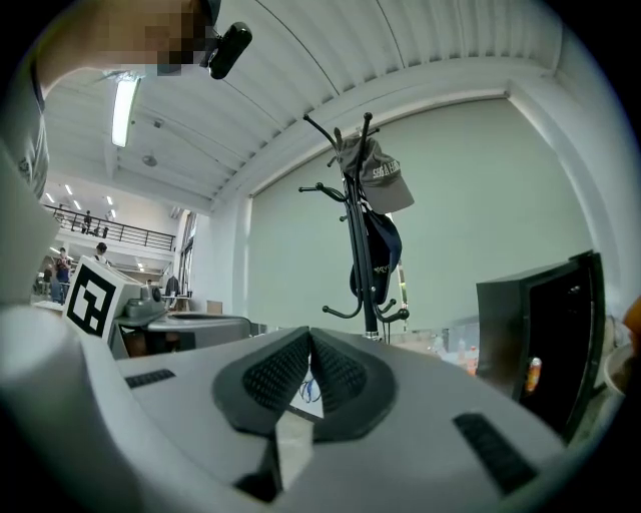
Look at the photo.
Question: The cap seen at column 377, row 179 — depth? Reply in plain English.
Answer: From where the picture was taken, the cap seen at column 377, row 179 is about 35.3 cm away.

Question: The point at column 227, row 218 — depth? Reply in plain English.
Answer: From where the picture was taken, the point at column 227, row 218 is about 208.0 cm away.

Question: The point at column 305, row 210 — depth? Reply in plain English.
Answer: From where the picture was taken, the point at column 305, row 210 is about 149.0 cm away.

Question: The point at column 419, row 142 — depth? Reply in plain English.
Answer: From where the picture was taken, the point at column 419, row 142 is about 93.7 cm away.

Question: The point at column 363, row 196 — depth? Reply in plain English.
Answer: From where the picture was taken, the point at column 363, row 196 is about 42.5 cm away.

